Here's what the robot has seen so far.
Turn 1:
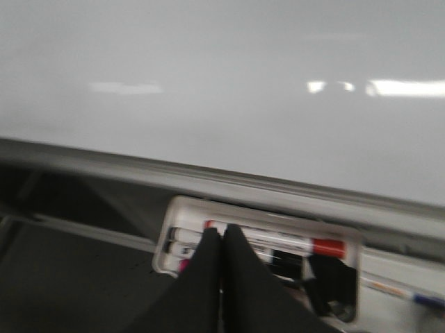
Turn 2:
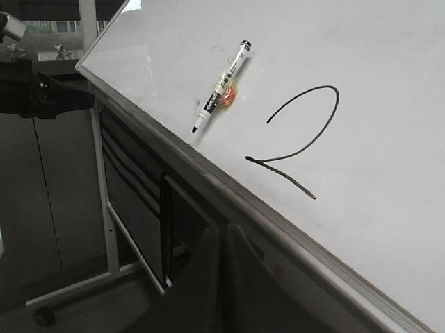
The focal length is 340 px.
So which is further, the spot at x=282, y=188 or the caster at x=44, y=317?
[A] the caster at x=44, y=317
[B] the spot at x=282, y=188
A
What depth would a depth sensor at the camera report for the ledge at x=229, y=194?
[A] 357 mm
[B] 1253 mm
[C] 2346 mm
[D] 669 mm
A
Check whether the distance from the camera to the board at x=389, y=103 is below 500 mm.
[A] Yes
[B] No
A
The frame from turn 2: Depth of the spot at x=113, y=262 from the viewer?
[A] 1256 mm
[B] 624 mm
A
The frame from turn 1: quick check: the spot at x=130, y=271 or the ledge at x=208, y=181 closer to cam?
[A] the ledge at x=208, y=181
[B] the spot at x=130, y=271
A
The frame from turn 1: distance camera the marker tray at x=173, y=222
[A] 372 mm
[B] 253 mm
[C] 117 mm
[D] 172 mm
A
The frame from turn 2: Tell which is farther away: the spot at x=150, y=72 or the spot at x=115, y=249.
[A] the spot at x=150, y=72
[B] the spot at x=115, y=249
B
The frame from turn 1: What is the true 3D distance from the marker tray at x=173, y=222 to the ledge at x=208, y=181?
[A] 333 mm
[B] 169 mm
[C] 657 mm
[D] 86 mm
B
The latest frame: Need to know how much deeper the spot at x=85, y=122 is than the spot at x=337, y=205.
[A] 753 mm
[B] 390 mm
A
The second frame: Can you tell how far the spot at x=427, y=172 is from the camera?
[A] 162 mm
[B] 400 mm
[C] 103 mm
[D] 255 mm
D
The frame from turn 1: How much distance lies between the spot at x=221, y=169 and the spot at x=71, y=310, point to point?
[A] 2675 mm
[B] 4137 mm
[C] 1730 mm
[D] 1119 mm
D
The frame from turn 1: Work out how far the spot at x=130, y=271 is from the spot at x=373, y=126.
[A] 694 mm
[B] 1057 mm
B
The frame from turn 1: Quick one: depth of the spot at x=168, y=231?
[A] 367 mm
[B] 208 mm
A
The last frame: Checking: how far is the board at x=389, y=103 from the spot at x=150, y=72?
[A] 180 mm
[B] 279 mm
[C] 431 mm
C
